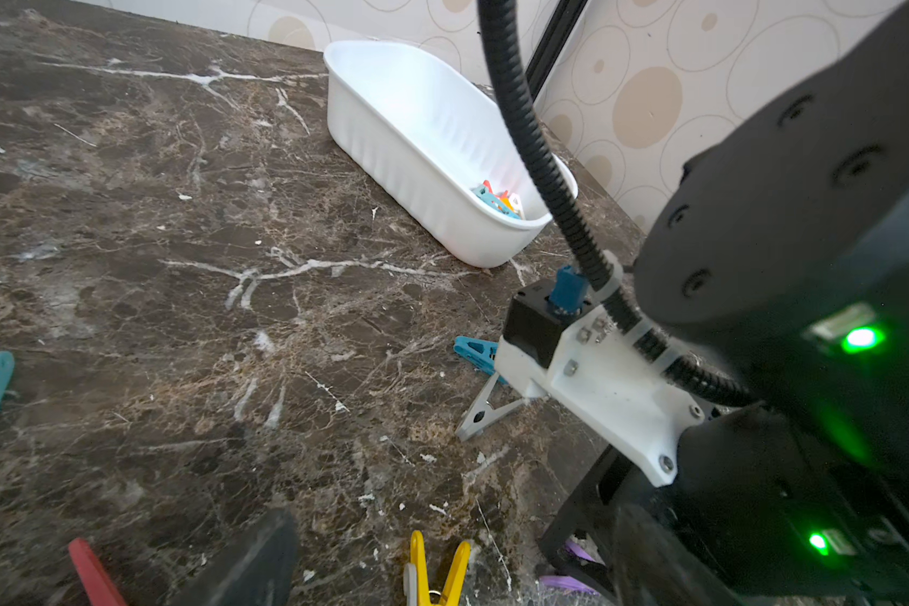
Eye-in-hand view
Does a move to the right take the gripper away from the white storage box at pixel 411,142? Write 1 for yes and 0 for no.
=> 1
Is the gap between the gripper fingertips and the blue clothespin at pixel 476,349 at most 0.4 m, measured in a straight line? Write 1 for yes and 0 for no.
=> 1
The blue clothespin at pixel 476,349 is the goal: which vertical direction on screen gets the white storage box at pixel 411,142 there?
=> down
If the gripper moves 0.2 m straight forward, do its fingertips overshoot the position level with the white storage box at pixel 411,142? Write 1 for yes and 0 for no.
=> 0
